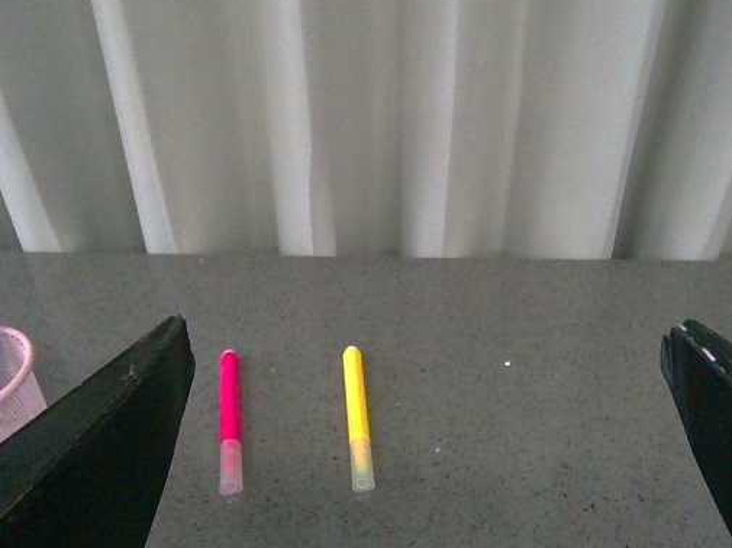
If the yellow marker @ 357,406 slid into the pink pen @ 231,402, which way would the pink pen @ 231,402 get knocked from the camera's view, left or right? left
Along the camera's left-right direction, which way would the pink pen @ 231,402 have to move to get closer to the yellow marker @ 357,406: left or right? right
